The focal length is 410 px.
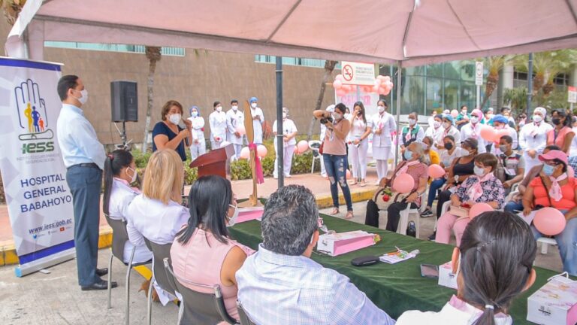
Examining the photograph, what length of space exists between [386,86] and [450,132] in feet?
12.1

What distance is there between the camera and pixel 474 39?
16.6ft

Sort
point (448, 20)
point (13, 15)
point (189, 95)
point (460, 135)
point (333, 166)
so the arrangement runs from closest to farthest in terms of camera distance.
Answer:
point (448, 20) < point (333, 166) < point (13, 15) < point (460, 135) < point (189, 95)

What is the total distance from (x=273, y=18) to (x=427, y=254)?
9.69 feet

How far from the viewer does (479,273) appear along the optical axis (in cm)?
119

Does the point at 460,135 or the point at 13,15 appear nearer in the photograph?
the point at 13,15

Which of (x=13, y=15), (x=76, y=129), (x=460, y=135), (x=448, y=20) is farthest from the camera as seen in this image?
(x=460, y=135)

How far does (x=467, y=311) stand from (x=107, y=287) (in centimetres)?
317

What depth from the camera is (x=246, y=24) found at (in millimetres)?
4309

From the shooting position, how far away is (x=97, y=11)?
3.48 metres

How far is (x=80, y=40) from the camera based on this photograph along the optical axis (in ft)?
12.1

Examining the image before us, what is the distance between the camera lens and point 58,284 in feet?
12.6

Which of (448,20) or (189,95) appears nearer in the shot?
(448,20)

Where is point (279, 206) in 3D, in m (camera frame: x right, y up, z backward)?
(-0.03, -0.17, -1.56)

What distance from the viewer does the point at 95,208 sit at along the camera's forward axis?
12.2 feet

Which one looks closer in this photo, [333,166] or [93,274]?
[93,274]

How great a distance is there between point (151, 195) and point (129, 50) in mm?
11302

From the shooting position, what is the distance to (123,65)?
1246cm

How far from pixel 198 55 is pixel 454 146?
10.1 meters

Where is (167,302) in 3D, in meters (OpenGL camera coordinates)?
(-0.95, -1.10, -3.28)

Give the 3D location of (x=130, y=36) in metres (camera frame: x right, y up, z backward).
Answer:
(-1.50, 1.19, -3.93)

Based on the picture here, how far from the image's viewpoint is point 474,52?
18.2ft

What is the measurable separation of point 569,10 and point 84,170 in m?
4.68
